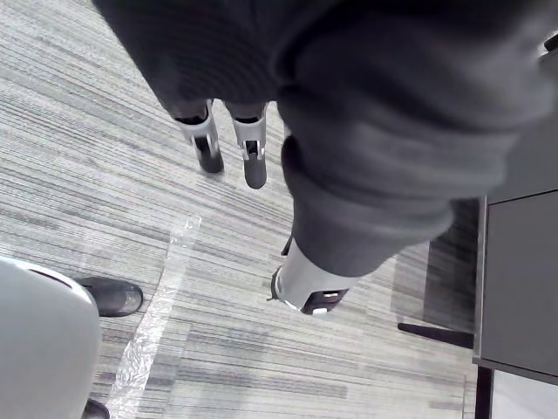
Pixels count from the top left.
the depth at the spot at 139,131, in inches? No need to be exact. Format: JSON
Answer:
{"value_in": 22}
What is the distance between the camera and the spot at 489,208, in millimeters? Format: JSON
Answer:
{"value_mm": 658}
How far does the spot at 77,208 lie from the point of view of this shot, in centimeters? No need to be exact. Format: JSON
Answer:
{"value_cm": 49}
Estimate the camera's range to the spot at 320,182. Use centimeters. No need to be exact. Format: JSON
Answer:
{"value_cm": 6}
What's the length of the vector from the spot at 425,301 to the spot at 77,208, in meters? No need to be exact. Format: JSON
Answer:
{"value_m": 0.97}
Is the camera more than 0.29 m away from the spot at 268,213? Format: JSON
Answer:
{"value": true}
